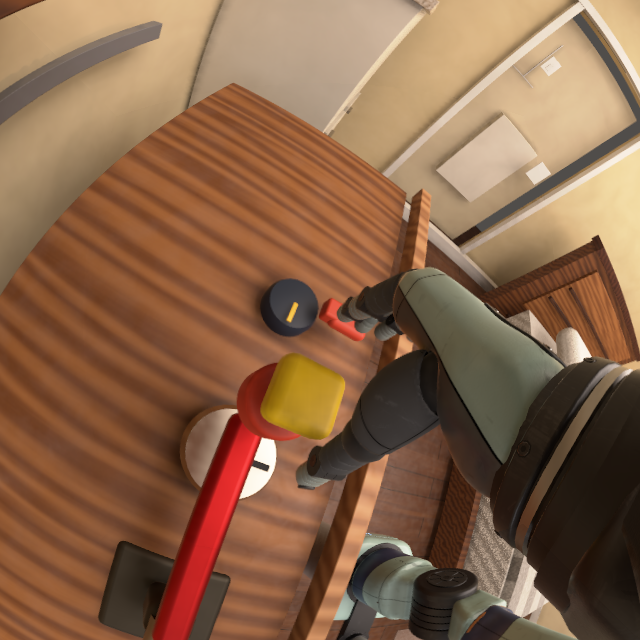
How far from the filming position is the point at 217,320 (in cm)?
35.8

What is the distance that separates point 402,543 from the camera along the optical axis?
54.5 cm

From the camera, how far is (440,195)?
2.217 m

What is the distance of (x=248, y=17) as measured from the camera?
21.16 inches

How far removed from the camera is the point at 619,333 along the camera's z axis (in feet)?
5.513

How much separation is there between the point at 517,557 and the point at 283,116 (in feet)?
6.740

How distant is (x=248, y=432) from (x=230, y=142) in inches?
18.84

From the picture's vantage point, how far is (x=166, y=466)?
0.897ft

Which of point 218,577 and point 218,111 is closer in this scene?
point 218,577

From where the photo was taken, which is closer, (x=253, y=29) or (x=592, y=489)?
(x=592, y=489)

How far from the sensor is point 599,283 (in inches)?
57.06

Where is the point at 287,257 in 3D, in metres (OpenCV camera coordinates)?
(-0.048, -0.093, 0.439)

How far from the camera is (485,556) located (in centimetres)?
111.8

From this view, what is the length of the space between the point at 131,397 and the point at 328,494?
27.1 centimetres

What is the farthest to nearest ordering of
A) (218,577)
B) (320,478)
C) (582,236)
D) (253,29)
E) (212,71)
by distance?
(582,236)
(212,71)
(253,29)
(218,577)
(320,478)

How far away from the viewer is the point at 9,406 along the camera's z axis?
7.72 inches

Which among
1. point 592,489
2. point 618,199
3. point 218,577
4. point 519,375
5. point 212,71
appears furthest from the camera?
point 618,199

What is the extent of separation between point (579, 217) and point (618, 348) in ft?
4.296

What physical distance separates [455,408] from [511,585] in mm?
1828

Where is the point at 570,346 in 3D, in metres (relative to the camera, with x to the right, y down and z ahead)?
(1.565, 0.166, 1.423)

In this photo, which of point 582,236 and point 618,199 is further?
point 582,236

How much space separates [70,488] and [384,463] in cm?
38.4

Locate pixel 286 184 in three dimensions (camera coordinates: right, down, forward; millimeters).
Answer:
(-58, -236, 487)
